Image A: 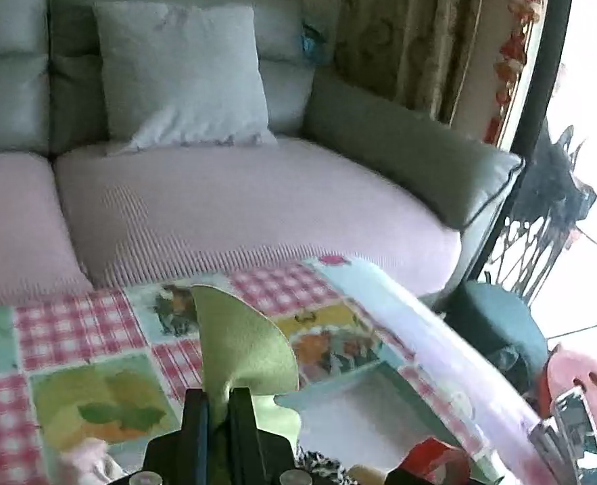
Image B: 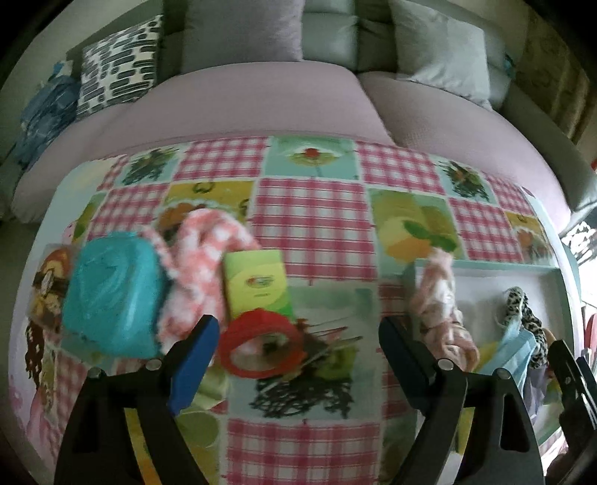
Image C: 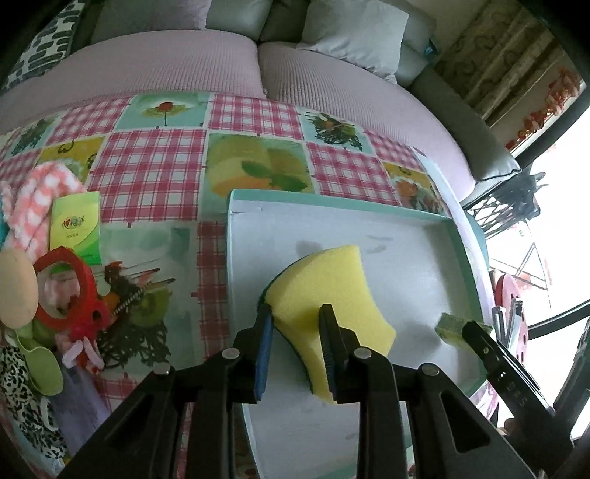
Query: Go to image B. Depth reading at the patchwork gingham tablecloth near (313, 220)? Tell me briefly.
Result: Around 23.0 cm.
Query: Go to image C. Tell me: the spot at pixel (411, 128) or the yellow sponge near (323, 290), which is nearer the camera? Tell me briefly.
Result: The yellow sponge near (323, 290) is the nearer one.
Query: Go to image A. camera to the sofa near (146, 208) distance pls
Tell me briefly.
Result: Roughly 61.0 cm from the viewpoint.
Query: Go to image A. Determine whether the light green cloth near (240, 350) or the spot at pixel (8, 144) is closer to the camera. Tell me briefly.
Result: Should be the light green cloth near (240, 350).
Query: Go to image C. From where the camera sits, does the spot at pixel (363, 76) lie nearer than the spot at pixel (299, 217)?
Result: no
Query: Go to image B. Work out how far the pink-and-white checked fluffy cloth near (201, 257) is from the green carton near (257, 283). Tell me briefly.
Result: My estimate is 4.5 cm.
